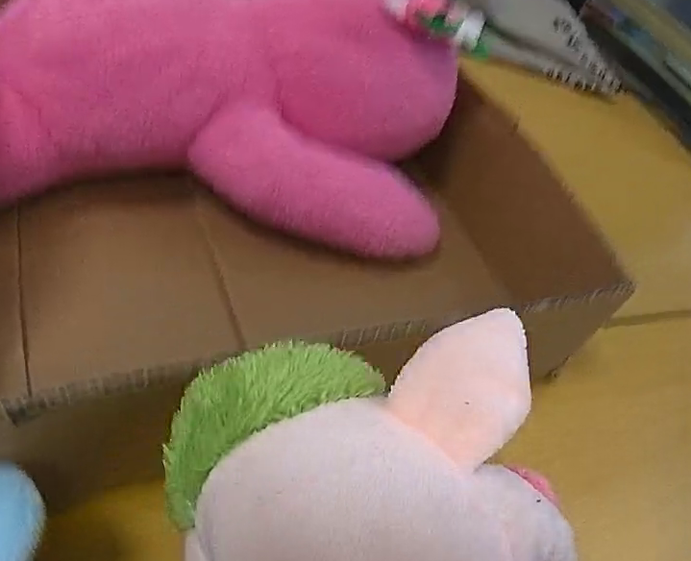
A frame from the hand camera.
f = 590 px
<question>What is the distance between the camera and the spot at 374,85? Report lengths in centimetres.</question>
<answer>31.2</answer>
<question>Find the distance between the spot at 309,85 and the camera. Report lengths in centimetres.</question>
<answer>30.4</answer>
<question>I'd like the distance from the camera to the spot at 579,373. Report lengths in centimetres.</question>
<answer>33.6</answer>
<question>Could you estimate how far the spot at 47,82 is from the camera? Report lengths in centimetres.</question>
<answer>24.6</answer>
